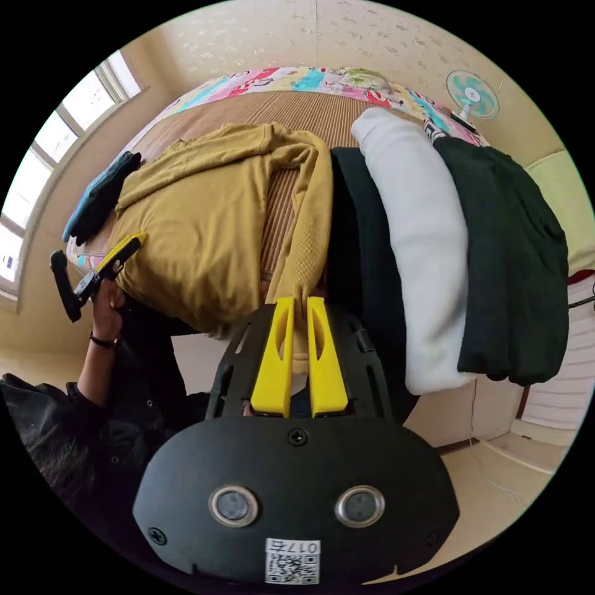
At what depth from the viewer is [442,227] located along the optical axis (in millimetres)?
98

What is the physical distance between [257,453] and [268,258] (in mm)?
227

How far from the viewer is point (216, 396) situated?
2.41 inches

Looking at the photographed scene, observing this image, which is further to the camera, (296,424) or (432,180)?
(432,180)

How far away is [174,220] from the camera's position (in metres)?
0.24

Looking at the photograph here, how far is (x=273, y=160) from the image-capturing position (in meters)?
0.24

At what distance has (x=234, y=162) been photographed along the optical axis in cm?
26.2

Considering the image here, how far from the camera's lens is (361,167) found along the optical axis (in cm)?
18.2

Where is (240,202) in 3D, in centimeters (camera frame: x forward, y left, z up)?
(24.2, 9.2, 15.9)

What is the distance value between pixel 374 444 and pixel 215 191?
366 mm

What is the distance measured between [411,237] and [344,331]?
0.10 m

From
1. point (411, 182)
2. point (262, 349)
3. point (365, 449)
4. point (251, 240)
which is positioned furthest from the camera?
point (251, 240)

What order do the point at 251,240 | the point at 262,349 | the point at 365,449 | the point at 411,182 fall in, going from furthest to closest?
the point at 251,240, the point at 411,182, the point at 262,349, the point at 365,449

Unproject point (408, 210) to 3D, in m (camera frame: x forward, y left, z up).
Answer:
(0.118, -0.094, 0.079)

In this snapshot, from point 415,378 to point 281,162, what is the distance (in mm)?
354

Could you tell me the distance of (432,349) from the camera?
104 mm

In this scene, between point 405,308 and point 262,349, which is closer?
point 262,349

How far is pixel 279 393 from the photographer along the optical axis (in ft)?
0.21

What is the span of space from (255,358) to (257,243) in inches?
7.70

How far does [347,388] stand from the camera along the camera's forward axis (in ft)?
0.21

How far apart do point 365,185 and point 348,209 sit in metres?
0.04

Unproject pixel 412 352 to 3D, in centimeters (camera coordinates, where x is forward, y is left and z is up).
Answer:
(11.7, -9.1, -3.9)

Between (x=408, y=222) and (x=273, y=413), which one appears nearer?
(x=273, y=413)
